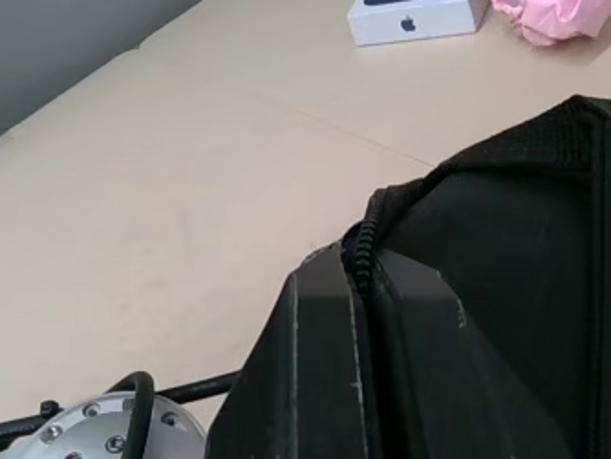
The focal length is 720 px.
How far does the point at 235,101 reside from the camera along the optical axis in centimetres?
53.3

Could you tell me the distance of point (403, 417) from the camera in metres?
0.064

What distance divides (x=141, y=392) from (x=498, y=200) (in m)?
0.121

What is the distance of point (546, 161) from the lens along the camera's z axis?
0.129 metres

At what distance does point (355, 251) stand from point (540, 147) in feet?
0.175

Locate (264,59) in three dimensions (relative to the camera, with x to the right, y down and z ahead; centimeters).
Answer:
(-3.3, -13.6, 57.1)

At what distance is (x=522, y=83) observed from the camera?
416 mm

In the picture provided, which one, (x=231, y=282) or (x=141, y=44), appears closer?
(x=231, y=282)

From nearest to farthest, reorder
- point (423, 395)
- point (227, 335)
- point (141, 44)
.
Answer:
point (423, 395) < point (227, 335) < point (141, 44)

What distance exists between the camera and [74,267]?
44.2cm

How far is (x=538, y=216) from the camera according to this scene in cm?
12.3

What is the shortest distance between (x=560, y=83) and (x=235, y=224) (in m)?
0.200

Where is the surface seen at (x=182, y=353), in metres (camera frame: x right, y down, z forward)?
(-0.060, 0.060, 0.349)

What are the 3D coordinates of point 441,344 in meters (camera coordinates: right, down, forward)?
(0.013, 0.011, 0.070)

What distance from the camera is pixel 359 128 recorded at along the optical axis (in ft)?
1.453

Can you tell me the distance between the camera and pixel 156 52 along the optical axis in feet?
2.222

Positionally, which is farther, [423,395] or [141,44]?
[141,44]

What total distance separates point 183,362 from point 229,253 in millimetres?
74

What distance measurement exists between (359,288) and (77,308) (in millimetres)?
352

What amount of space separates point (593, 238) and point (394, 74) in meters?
0.375

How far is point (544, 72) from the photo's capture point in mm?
416

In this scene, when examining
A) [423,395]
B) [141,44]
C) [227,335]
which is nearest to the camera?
[423,395]
